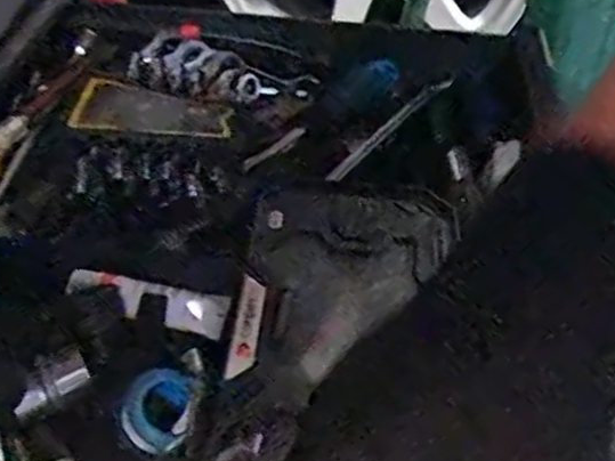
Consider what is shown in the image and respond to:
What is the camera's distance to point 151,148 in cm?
48.2

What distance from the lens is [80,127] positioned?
48.5cm

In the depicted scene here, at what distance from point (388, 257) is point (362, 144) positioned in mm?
151

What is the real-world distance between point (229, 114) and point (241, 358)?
218mm

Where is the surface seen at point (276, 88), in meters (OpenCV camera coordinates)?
(-0.024, -0.110, 0.598)

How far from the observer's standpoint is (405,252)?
16.63 inches

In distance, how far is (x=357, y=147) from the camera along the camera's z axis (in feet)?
1.793

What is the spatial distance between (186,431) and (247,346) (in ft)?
0.164

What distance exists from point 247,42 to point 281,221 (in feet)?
0.715

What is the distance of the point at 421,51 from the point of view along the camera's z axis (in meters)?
0.599

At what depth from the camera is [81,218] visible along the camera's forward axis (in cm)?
45.7

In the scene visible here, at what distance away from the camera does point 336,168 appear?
0.527 metres

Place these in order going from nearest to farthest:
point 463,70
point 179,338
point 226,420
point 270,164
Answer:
1. point 226,420
2. point 179,338
3. point 270,164
4. point 463,70

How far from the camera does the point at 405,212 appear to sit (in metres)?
0.447

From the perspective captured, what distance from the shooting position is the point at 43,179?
0.496 metres

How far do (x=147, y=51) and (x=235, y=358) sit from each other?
0.307 metres

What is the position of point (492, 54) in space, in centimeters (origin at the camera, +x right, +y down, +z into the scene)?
(13.7, -13.0, 57.4)

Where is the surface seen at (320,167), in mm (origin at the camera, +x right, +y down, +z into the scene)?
(8, -43, 525)

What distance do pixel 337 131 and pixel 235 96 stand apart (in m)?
0.082

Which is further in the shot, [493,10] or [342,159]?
[493,10]

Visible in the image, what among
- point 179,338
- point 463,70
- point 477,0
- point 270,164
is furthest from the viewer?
point 477,0

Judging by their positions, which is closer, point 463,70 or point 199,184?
point 199,184

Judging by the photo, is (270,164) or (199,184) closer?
(199,184)
